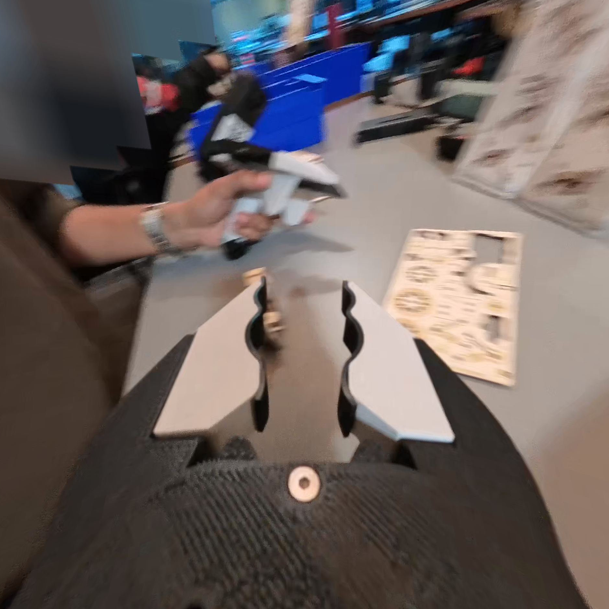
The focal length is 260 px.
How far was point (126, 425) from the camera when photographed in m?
0.064

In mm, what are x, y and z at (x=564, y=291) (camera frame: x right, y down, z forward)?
(200, -10, 199)

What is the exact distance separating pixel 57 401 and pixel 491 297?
366 mm

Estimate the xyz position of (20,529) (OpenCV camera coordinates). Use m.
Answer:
(-0.180, 0.142, 0.167)

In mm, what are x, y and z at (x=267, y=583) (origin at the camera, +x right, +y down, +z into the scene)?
(-5, 41, 39)

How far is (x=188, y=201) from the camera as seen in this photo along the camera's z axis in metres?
0.309

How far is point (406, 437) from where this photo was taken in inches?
2.45

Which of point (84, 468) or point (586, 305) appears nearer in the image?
point (84, 468)

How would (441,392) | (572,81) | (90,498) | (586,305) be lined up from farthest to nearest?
(572,81) > (586,305) > (441,392) > (90,498)

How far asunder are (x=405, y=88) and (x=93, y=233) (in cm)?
83.8

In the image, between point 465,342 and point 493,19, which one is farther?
point 493,19

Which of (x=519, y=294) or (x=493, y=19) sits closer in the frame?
(x=519, y=294)

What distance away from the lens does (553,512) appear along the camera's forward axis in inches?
4.91

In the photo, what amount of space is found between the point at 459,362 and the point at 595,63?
277 millimetres

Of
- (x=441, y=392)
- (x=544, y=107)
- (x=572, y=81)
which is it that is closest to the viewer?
(x=441, y=392)

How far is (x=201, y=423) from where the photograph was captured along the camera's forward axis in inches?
2.53

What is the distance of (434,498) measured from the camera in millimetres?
48

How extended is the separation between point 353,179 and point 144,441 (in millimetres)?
444

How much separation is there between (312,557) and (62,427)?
0.262 meters

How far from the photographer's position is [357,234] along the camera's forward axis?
31.6 centimetres

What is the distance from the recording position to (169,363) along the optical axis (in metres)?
0.081

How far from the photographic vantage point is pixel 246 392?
0.236 ft
